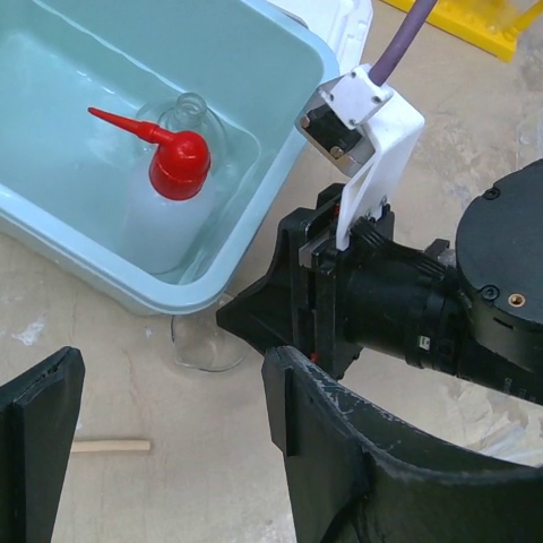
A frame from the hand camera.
the bottle at 183,113 along-axis distance ahead of gripper: 26.8 cm
Euclidean distance to the red cap from fingertips: 14.8 cm
